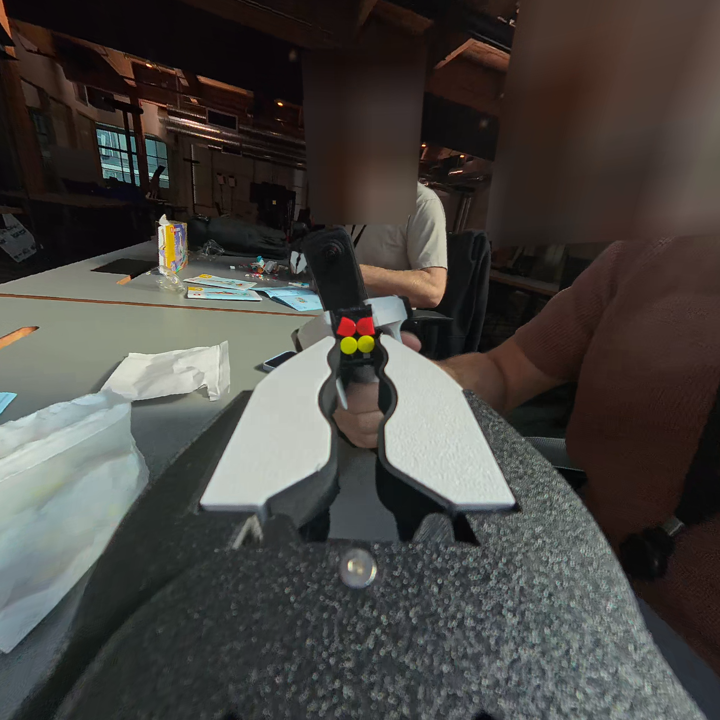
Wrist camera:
greater camera distance (point 683,527, point 590,670) - point 683,527
greater camera distance (point 284,96, point 662,541) - point 284,96
greater camera distance (point 194,476, point 354,14) - point 354,14
measured depth of point 533,366 - 40 centimetres
true distance point 354,14 to point 662,541 - 557 centimetres
